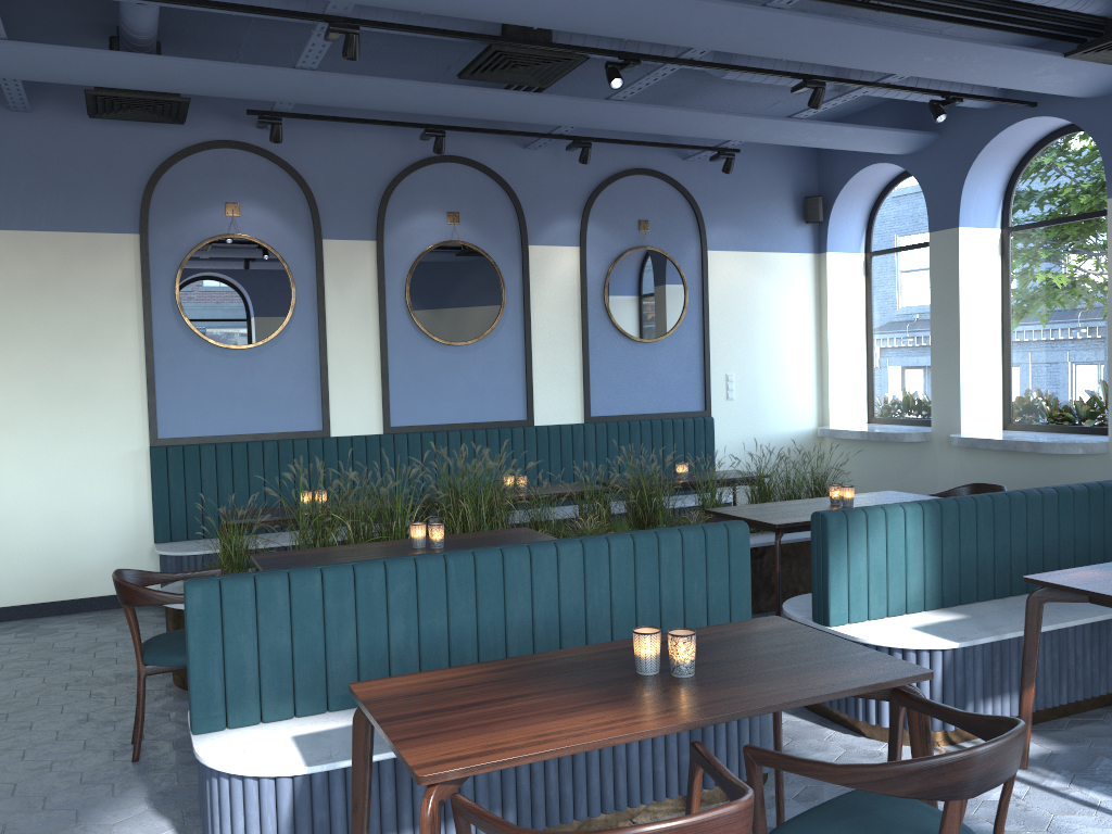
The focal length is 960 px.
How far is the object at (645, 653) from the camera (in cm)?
267.5
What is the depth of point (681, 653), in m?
2.606
